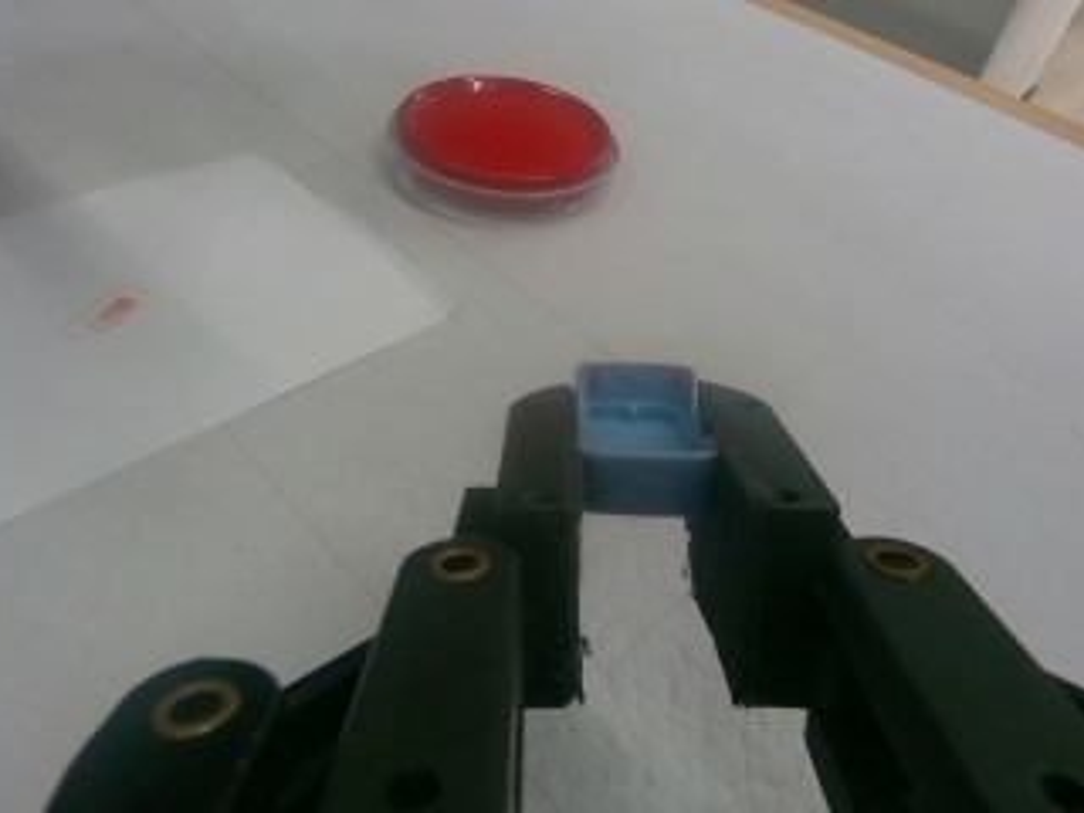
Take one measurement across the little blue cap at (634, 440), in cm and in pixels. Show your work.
Real span ≈ 1.6 cm
Opposite edges: (577, 440), (713, 440)
Span in the image = 713 - 577 = 136 px
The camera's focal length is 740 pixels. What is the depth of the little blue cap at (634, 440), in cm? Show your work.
Depth = focal length × real span / span in the image = 740 × 1.6 / 136 = 8.7 cm
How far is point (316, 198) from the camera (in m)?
0.23
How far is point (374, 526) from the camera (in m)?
0.16
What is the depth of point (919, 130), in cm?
33.6
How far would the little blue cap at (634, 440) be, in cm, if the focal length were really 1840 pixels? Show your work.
Depth = focal length × real span / span in the image = 1840 × 1.6 / 136 = 21.6 cm
